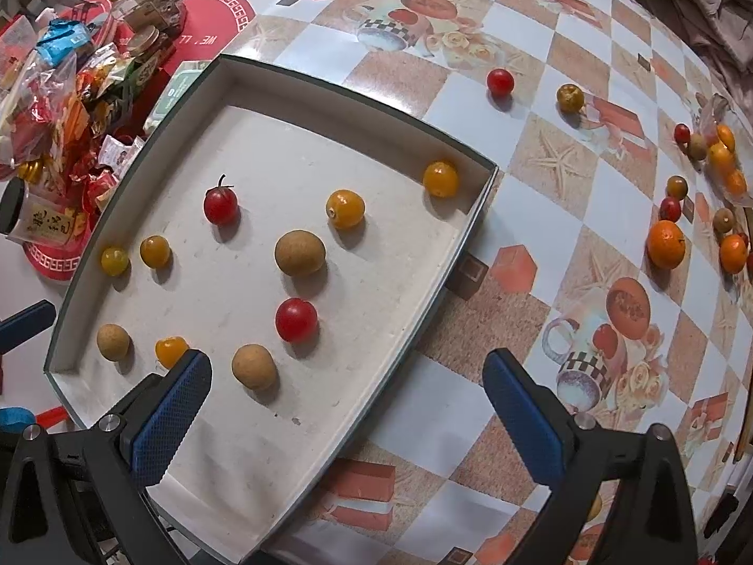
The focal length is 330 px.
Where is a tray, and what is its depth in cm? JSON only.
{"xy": [290, 138], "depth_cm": 20.9}
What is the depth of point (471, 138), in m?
0.20
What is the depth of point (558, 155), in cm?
19.0
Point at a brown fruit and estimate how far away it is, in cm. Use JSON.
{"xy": [299, 250], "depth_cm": 16.9}
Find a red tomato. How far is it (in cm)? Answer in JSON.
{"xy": [296, 317], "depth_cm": 16.6}
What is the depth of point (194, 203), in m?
0.21
